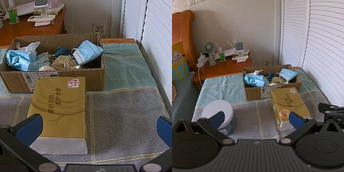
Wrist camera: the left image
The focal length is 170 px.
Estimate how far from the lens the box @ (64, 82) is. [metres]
0.316 m

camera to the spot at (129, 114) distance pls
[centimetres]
32.2 cm

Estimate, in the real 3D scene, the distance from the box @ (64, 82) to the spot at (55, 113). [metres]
0.068 m

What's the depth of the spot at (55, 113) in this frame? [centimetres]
26.9 cm

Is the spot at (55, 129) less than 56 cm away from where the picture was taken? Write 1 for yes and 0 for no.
1

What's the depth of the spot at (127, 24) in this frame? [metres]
0.858 m

